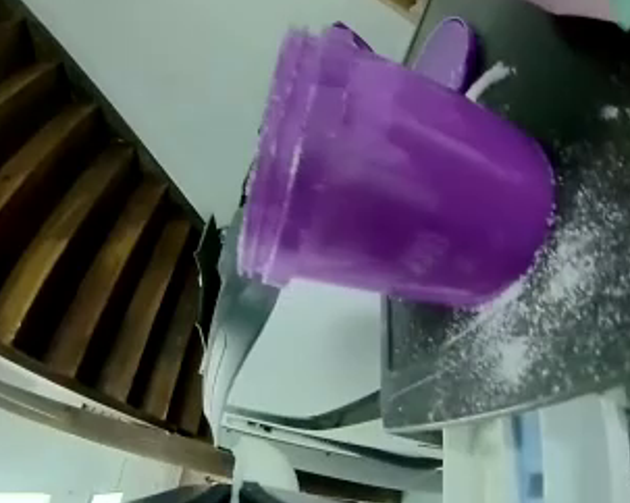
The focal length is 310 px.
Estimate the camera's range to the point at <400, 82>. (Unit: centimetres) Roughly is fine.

It's roughly 15 cm from the lens.

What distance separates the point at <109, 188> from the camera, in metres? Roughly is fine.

The point at <109, 188> sits about 1.26 m away.

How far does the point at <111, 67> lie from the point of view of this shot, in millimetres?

It's roughly 1193 mm from the lens.

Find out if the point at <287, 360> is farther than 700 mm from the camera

Nope

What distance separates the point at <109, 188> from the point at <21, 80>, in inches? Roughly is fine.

I get 24 in.

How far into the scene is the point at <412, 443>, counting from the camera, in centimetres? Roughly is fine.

58 cm or so.

